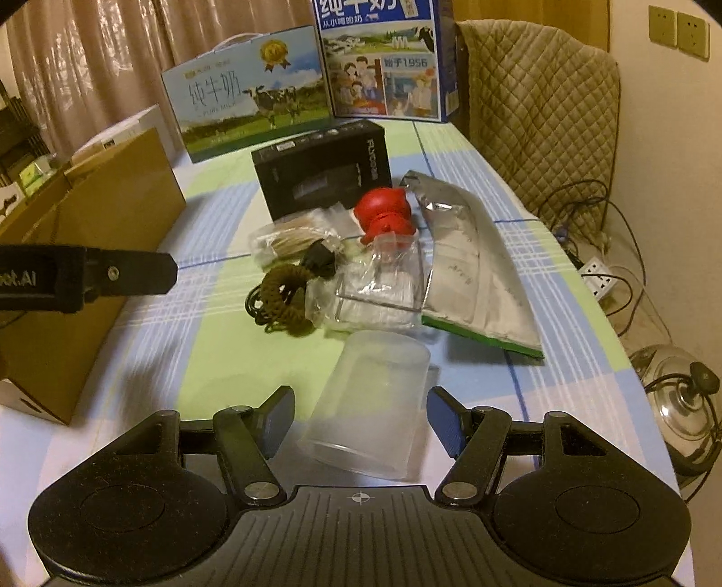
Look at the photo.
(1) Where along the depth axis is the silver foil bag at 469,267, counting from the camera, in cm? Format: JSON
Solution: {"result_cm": 19.0}
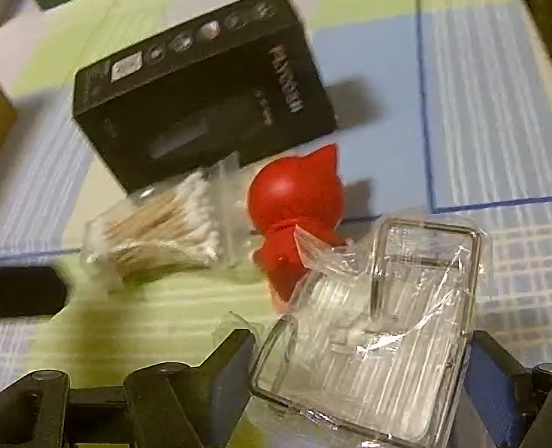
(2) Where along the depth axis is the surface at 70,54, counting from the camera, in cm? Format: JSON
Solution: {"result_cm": 47.8}
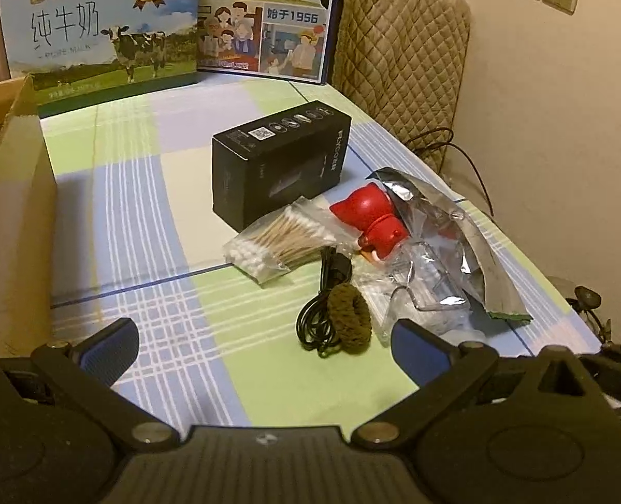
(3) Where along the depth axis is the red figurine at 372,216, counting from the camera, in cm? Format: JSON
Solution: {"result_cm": 32.1}
